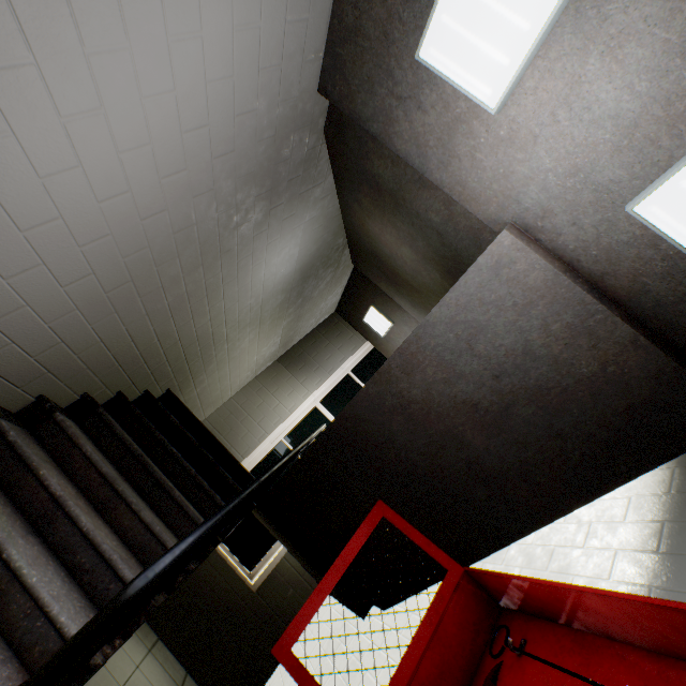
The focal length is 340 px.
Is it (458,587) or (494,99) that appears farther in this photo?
(458,587)

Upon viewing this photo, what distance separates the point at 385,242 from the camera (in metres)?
3.56

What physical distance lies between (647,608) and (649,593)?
442 mm

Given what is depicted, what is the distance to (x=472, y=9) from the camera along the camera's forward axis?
1477mm

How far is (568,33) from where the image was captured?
1.37 metres

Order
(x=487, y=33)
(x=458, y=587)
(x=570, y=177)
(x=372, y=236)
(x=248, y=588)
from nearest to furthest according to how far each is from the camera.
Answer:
1. (x=487, y=33)
2. (x=570, y=177)
3. (x=458, y=587)
4. (x=372, y=236)
5. (x=248, y=588)

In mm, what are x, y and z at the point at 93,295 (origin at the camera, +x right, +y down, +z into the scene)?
(-1463, -280, 2014)

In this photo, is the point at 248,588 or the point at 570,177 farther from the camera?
the point at 248,588

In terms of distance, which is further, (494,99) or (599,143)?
(494,99)

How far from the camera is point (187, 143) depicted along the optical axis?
1.79 metres

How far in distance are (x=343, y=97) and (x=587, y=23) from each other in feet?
4.23

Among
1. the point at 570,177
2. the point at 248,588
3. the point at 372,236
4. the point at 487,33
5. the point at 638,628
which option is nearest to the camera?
the point at 638,628

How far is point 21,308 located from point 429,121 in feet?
7.73

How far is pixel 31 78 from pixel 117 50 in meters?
0.32

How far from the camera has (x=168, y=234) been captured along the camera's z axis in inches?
83.7

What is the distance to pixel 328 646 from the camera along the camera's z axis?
11.5 ft

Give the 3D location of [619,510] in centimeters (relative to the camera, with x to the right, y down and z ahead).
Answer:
(152, 93, 189)

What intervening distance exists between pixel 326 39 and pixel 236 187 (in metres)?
1.00

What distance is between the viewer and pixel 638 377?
1824mm

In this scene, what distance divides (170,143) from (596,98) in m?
1.94

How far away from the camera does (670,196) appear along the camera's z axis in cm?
142

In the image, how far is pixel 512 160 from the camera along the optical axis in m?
1.76

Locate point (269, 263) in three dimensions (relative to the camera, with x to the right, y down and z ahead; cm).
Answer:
(-73, -79, 339)
